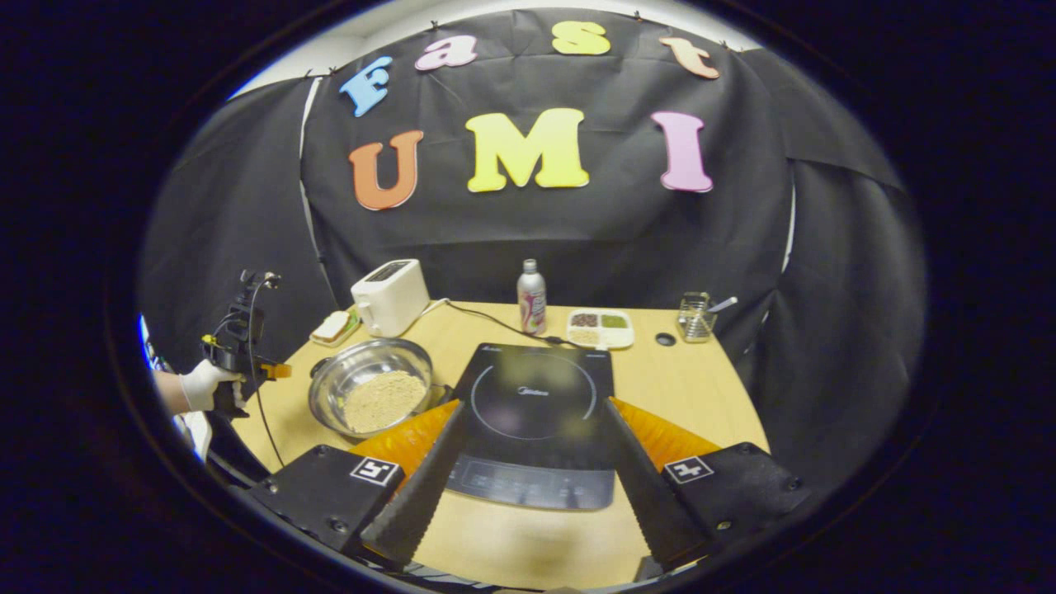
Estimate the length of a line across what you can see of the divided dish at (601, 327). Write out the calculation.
Actual span ≈ 16.4 cm
Edges: (566, 329), (634, 329)
Apparent span = 634 - 566 = 68 px
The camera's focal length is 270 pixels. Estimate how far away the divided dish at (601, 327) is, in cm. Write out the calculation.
Distance from the camera = focal length × actual span / apparent span = 270 × 16.4 / 68 = 65.1 cm
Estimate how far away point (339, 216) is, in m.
0.775
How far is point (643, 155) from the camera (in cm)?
57.0
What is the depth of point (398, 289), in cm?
62.7
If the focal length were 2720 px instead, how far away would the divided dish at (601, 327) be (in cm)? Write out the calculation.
Distance from the camera = focal length × actual span / apparent span = 2720 × 16.4 / 68 = 656.0 cm
